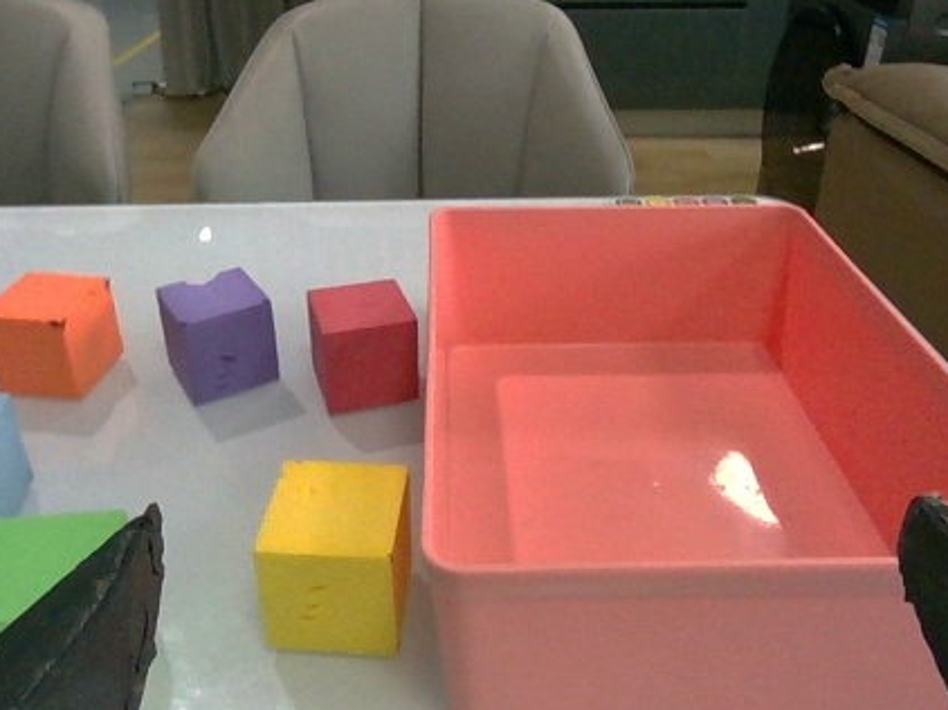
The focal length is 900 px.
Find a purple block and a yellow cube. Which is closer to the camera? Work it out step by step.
Purple block: pixel (219, 322), depth ≈ 56.0 cm
Yellow cube: pixel (333, 542), depth ≈ 38.2 cm
Depths: 38.2 < 56.0
Closer to the camera: yellow cube
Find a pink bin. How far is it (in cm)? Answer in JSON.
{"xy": [686, 423], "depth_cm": 55.3}
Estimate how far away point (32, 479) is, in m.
0.520
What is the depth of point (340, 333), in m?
0.541
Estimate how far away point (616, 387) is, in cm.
58.8
